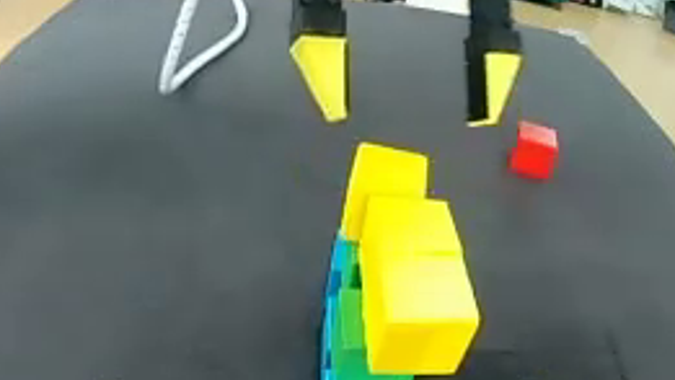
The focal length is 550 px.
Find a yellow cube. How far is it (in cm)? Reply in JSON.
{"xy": [420, 314], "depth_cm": 16.1}
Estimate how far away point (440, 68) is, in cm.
52.7
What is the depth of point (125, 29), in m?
0.54
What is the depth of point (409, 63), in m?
0.53
